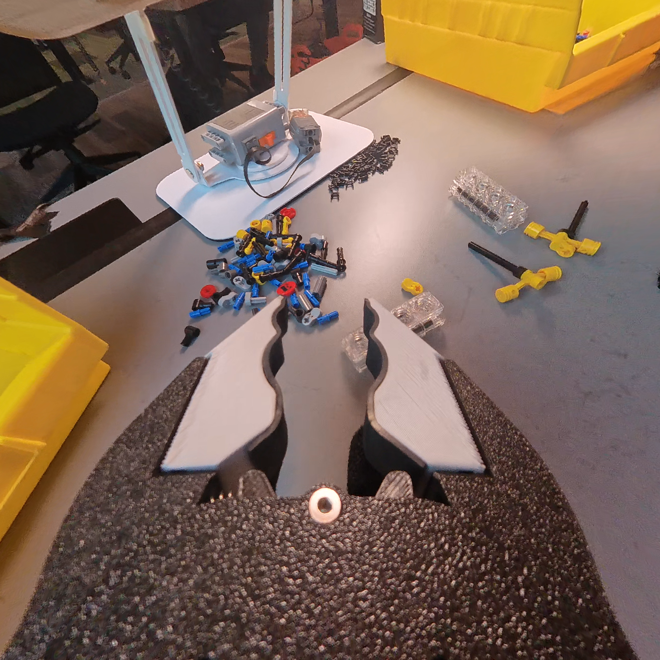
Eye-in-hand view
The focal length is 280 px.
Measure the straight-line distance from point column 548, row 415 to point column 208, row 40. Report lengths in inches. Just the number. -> 85.1
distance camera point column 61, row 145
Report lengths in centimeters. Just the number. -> 135.5
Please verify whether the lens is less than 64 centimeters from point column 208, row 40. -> no
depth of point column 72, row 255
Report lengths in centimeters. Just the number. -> 28.6
